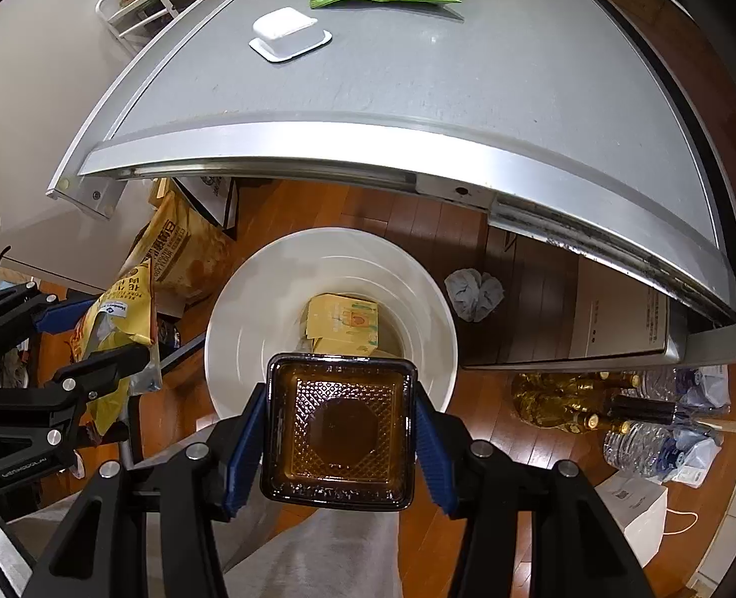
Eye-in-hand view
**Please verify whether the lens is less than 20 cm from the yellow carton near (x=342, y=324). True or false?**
False

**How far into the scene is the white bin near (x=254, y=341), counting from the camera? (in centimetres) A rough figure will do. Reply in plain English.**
From the viewpoint of this photo, the white bin near (x=254, y=341) is 39 cm away.

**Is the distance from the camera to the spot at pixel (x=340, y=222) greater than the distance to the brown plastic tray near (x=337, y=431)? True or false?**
True

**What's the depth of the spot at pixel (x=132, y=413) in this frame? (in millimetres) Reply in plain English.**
Looking through the camera, the spot at pixel (x=132, y=413) is about 640 mm away.

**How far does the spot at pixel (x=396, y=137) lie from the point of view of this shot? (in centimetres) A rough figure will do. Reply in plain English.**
Seen from the camera, the spot at pixel (x=396, y=137) lies at a depth of 9 cm.

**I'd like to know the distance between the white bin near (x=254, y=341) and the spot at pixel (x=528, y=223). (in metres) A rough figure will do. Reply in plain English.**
The segment joining the white bin near (x=254, y=341) and the spot at pixel (x=528, y=223) has a length of 0.37 m.

